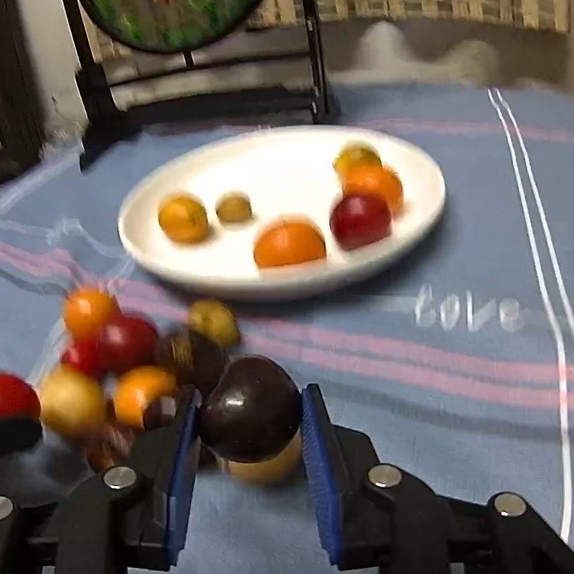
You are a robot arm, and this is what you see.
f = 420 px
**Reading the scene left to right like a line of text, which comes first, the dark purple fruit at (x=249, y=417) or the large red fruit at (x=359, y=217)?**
the dark purple fruit

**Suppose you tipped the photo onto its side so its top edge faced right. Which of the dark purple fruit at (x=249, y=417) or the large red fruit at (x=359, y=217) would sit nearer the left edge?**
the dark purple fruit

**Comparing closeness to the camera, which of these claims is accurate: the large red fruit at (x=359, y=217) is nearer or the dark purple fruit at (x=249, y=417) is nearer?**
the dark purple fruit is nearer

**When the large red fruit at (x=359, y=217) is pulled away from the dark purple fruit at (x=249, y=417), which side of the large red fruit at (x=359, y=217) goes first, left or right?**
right

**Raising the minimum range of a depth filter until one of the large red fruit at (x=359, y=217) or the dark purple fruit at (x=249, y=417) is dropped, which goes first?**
the dark purple fruit

